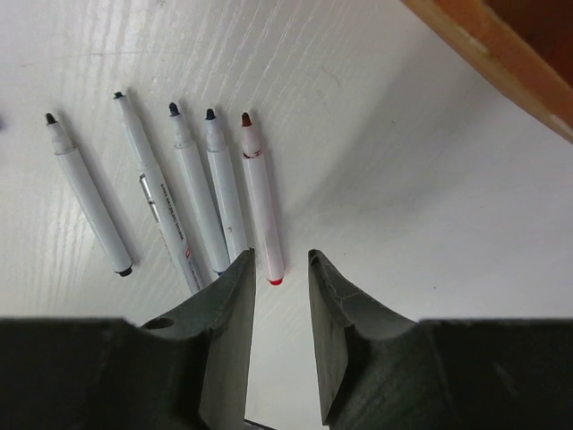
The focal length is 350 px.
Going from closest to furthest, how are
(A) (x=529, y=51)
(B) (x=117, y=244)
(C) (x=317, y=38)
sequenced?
(A) (x=529, y=51)
(C) (x=317, y=38)
(B) (x=117, y=244)

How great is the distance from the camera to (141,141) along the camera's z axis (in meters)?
0.140

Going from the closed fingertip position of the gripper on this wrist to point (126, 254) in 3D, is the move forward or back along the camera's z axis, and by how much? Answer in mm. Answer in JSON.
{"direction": "forward", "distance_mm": 29}

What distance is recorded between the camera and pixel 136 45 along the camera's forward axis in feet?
0.406

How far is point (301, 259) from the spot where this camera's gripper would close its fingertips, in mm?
28

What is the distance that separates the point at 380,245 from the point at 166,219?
100 millimetres

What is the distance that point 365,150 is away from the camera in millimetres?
139

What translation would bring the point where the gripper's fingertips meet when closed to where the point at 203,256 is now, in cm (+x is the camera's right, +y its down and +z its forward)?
(-4.0, 0.4, 2.9)

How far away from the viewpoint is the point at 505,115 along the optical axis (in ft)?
0.416

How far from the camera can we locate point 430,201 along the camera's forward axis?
0.150 m

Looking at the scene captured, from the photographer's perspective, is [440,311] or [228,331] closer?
[228,331]

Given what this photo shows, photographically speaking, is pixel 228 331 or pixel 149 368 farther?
pixel 228 331

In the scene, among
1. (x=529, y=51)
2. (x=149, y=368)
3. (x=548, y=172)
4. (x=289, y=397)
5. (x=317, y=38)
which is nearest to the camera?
(x=149, y=368)

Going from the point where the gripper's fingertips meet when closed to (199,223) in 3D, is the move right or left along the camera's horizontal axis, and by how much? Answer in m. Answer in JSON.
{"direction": "left", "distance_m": 0.038}

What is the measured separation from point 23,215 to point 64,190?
3.2 cm

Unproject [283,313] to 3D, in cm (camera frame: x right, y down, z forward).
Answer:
(-0.2, 5.6, 20.0)

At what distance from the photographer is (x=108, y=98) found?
136mm

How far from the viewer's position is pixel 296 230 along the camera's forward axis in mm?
165

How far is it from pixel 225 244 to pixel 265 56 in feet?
0.282

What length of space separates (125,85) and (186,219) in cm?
6.3

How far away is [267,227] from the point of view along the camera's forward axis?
16.2 cm

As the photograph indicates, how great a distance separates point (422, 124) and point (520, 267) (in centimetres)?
9.3

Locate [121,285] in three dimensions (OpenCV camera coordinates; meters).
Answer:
(-0.094, 0.040, 0.199)

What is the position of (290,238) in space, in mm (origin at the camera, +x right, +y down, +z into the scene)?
(2, 11, 168)

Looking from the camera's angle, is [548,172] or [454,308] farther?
[454,308]

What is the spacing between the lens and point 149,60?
12.6 cm
